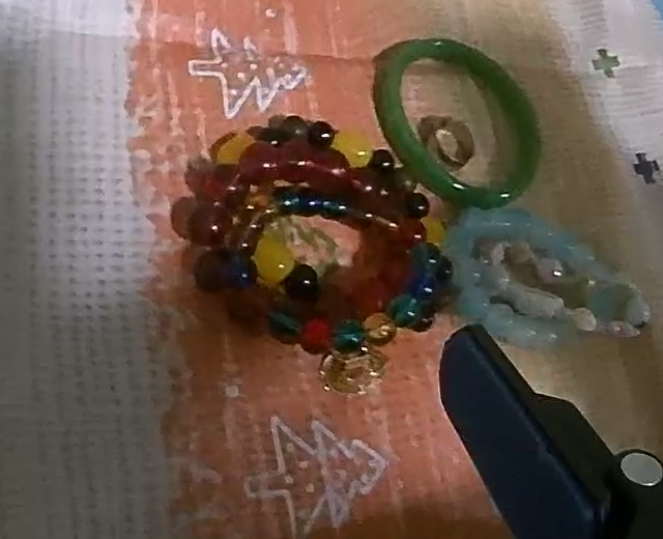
Query: Find which of pixel (314,172) and pixel (4,191) lies farther from the camera.
A. pixel (4,191)
B. pixel (314,172)
Result: B
Query: how much further back is pixel (298,79) compared to pixel (42,420)
A. 3.3 cm
B. 6.9 cm
Result: B
Query: In terms of distance to the camera, which is greater: pixel (630,53) or pixel (287,303)?
A. pixel (630,53)
B. pixel (287,303)
Result: A
Query: Kindly provide the distance between pixel (42,420) and pixel (4,191).
A. 6.9 cm
B. 33.4 cm
C. 15.2 cm
D. 3.1 cm
Result: A
Query: How far does the camera sit from pixel (362,283)?
A. 20.1 cm
B. 41.3 cm
Result: A
Query: Pixel (287,303) from pixel (362,283), distance?
A. 2.7 cm
B. 5.6 cm
C. 11.8 cm
D. 24.9 cm
Result: A
